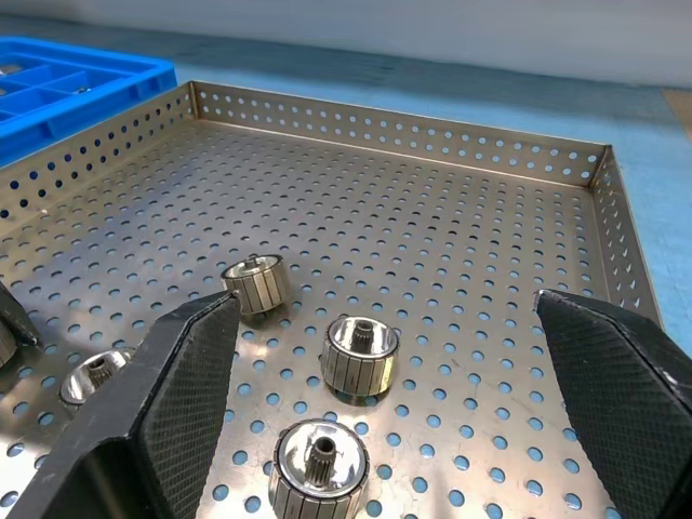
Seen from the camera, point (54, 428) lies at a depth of 19.0 centimetres.
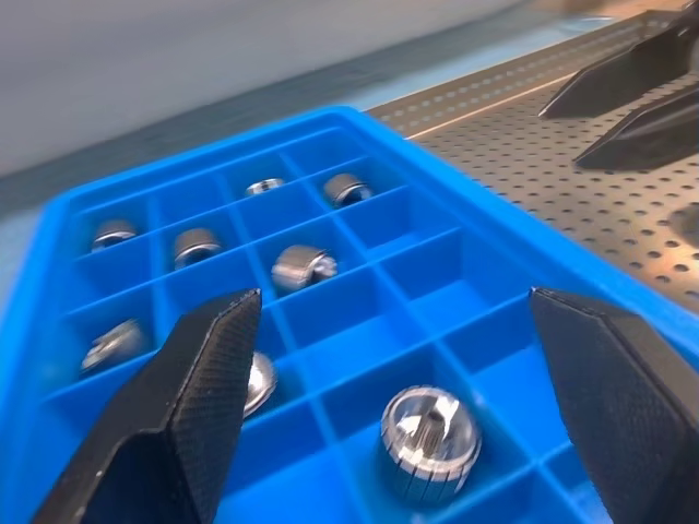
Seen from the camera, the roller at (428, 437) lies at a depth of 15.2 centimetres.
